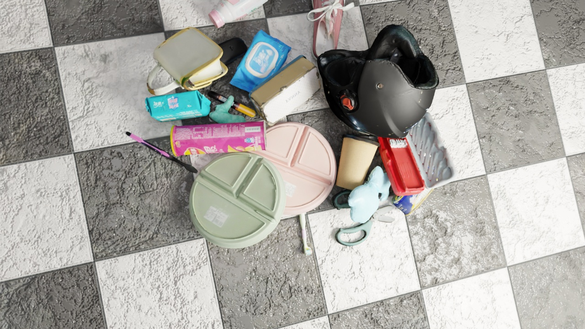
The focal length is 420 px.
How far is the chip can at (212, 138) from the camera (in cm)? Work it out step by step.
Opposite edges: (170, 141), (265, 135)
Actual size across the line of sight ≈ 21.8 cm
Apparent size = √((265 - 170)² + (141 - 135)²) = 95 px
Distance = focal length · actual size / apparent size = 420 · 21.8 / 95 = 96.4 cm
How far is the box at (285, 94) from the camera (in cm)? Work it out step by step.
Opposite edges: (258, 112), (317, 67)
Actual size across the line of sight ≈ 17.7 cm
Apparent size = √((317 - 258)² + (112 - 67)²) = 74 px
Distance = focal length · actual size / apparent size = 420 · 17.7 / 74 = 100.5 cm
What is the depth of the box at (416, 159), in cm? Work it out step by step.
Opposite edges: (421, 118), (446, 183)
Actual size across the line of sight ≈ 16.9 cm
Apparent size = √((446 - 421)² + (183 - 118)²) = 70 px
Distance = focal length · actual size / apparent size = 420 · 16.9 / 70 = 101.4 cm
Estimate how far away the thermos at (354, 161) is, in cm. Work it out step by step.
Opposite edges: (360, 135), (351, 189)
Actual size across the line of sight ≈ 13.6 cm
Apparent size = √((360 - 351)² + (189 - 135)²) = 55 px
Distance = focal length · actual size / apparent size = 420 · 13.6 / 55 = 103.9 cm
